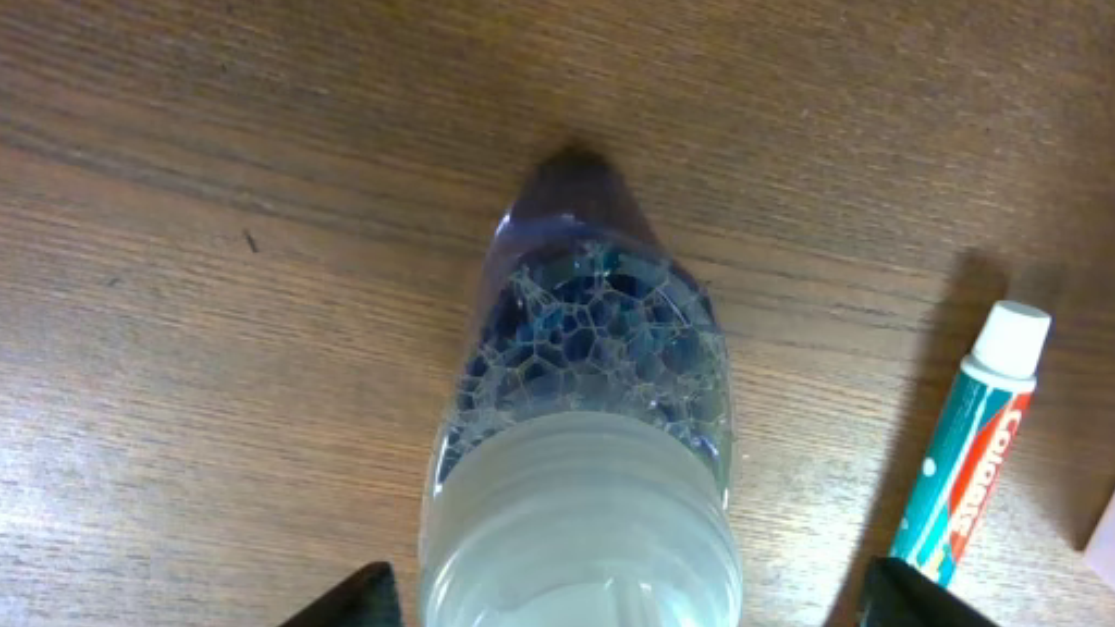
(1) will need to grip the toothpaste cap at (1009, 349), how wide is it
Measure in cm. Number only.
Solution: 1.8
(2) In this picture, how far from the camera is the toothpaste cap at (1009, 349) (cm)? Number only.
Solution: 20.9
